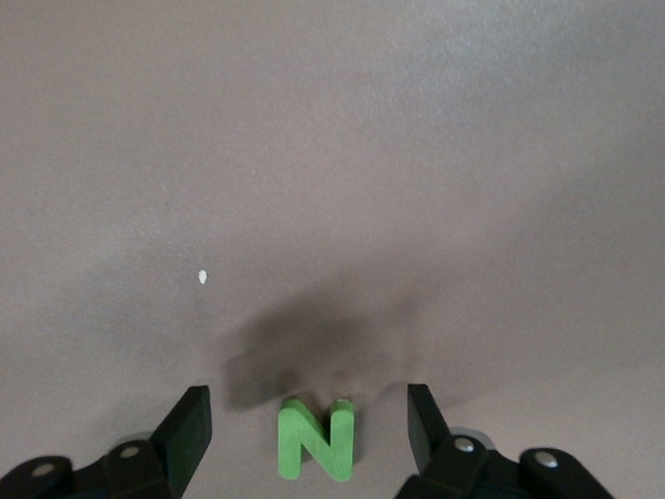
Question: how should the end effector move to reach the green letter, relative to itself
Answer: left 3 millimeters; down 8 millimeters; back 9 millimeters

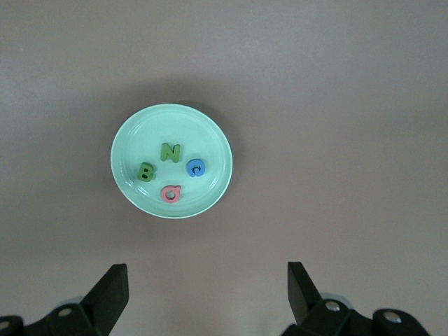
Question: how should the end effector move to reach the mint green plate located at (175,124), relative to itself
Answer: left 68 millimeters; up 100 millimeters; forward 292 millimeters

